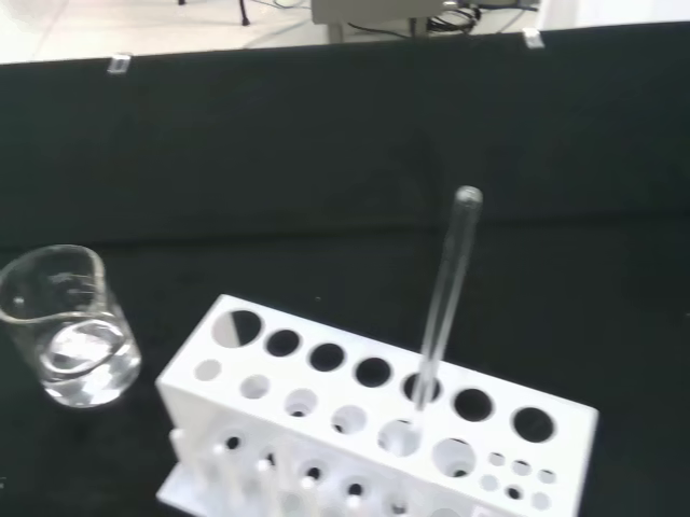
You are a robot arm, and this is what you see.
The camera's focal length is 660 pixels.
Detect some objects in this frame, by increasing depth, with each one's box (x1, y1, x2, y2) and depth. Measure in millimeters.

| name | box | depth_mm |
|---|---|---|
| glass stirring rod | [411, 186, 483, 444] | 224 |
| white test tube rack | [156, 296, 597, 517] | 350 |
| glass beaker | [0, 244, 141, 407] | 458 |

